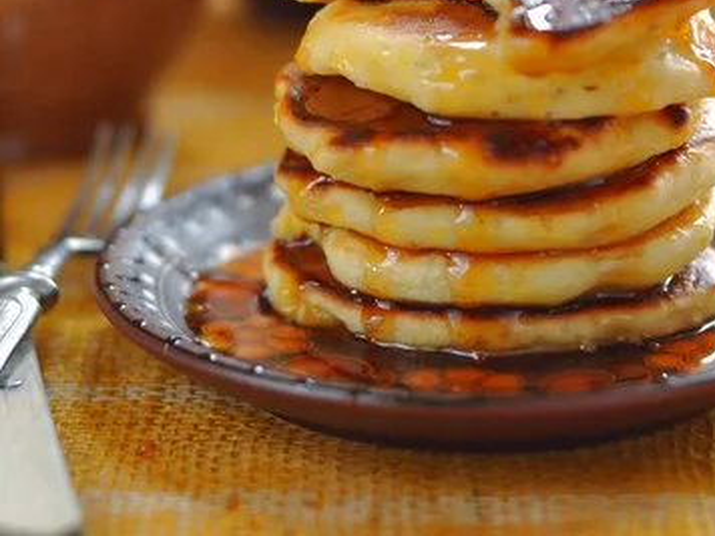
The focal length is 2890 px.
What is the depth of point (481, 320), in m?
0.579
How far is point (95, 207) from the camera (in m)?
0.722
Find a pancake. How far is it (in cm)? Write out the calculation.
Location: (493, 326)
Opposite edges: (272, 302), (713, 318)
Span in pixels = sqrt((713 - 272)^2 + (318 - 302)^2) = 441 px
Physical span: about 9.0 cm
Distance from the camera = focal length * physical span / span in pixels = 2890 * 9.0 / 441 = 59.0 cm
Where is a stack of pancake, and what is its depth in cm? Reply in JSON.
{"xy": [507, 119], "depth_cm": 57.4}
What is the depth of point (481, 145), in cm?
57.0
